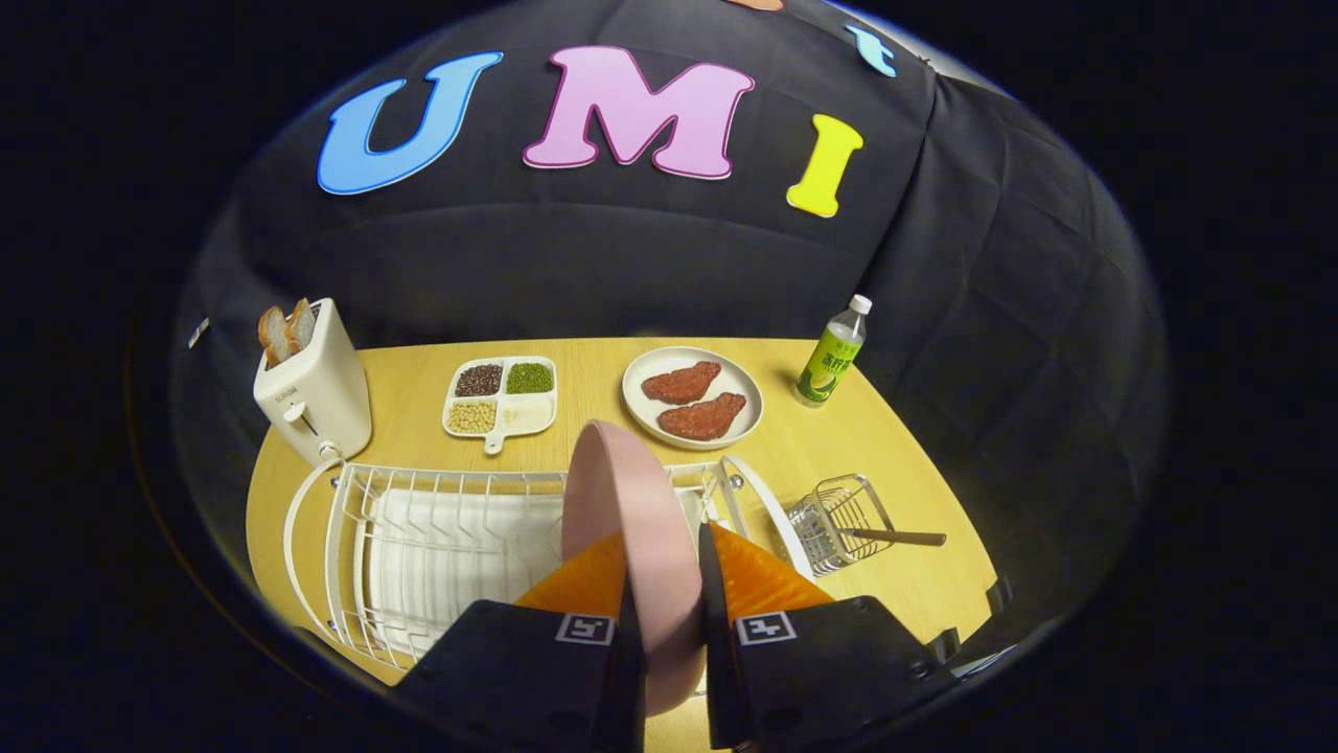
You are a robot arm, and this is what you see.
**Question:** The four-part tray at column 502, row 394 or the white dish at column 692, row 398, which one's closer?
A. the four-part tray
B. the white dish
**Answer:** A

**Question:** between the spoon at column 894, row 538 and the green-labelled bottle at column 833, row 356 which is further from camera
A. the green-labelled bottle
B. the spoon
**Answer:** A

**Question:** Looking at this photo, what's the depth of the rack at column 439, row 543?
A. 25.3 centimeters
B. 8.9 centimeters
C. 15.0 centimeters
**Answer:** A

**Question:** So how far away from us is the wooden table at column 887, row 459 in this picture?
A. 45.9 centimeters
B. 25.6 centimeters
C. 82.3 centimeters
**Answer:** A

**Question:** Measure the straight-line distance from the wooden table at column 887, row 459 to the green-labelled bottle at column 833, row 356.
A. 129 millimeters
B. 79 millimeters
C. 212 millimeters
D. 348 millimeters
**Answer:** C

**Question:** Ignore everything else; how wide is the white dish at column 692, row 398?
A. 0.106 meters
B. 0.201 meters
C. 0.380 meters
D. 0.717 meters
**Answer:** B

